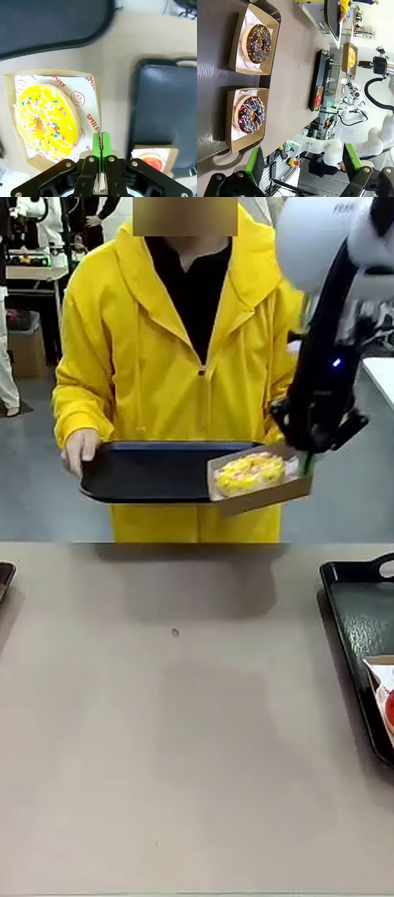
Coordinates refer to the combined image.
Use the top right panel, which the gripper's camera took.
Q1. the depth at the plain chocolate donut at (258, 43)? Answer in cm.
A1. 30

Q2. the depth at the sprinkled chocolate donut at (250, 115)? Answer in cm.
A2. 33

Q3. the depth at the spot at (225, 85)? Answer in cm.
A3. 29

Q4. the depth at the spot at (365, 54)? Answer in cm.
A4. 395

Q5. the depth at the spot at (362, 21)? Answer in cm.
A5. 365

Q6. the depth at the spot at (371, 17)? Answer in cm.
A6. 348

